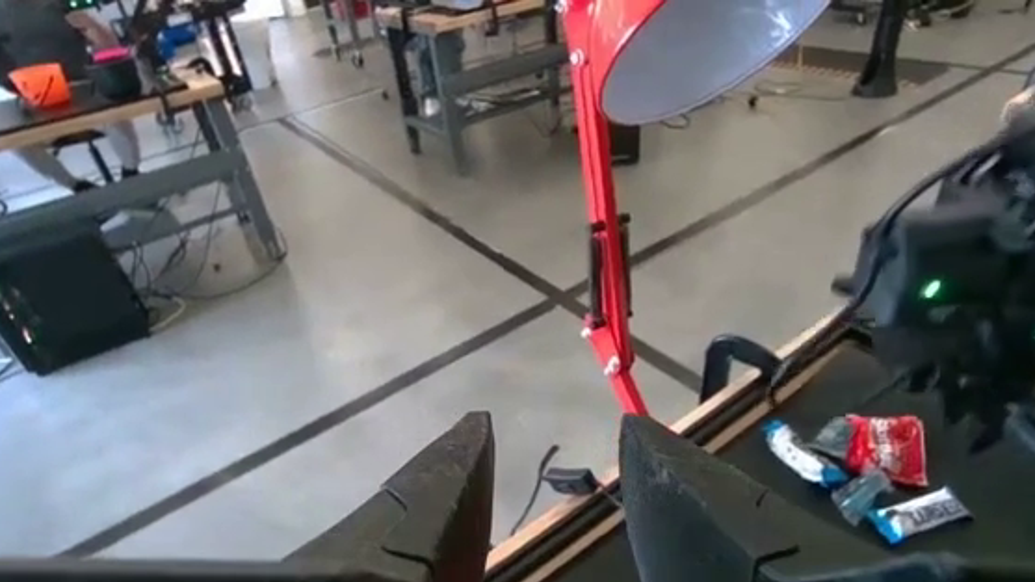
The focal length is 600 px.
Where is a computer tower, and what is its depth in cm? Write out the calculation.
Location: (47, 285)
Endpoints: (29, 233), (76, 359)
Apparent span = √((76 - 29)² + (359 - 233)²) = 134 px
Actual span ≈ 54.2 cm
Depth = focal length · actual span / apparent span = 600 · 54.2 / 134 = 242.7 cm
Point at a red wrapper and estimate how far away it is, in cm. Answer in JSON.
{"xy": [885, 437], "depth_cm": 61.4}
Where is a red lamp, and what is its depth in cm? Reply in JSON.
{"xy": [662, 52], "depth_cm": 28.7}
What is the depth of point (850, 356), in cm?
73.6
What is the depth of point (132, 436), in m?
2.110
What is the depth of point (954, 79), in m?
3.958
